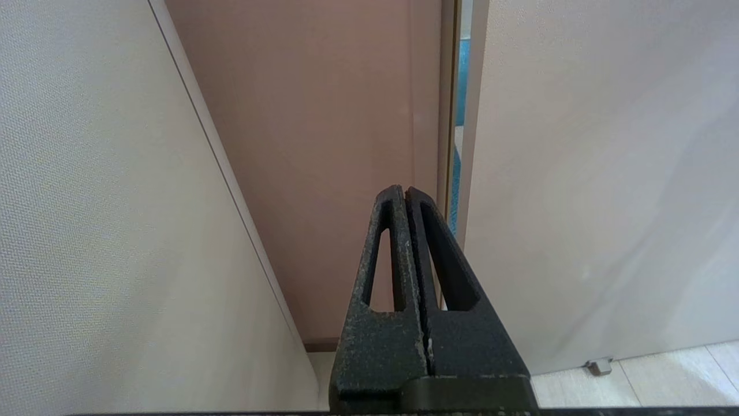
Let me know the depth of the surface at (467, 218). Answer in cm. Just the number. 49.8
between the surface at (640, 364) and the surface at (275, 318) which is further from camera surface at (640, 364)
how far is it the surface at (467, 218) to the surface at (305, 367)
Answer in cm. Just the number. 50.4
